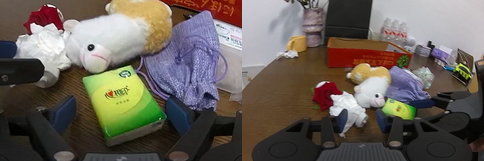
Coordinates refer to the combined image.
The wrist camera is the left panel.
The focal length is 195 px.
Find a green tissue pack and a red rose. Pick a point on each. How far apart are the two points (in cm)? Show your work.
Green tissue pack: at (121, 100), depth ≈ 15.3 cm
Red rose: at (43, 19), depth ≈ 22.1 cm
Offset across the image ≈ 12.4 cm
Depth offset = 22.1 − 15.3 = 6.8 cm
Straight-line distance = √(offset across the image² + depth offset²) = √(12.4² + 6.8²) = 14.1 cm
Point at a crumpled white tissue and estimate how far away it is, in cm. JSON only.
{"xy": [43, 47], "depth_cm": 18.9}
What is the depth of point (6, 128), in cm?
6.7
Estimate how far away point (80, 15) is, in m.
0.306
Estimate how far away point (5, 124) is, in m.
0.070
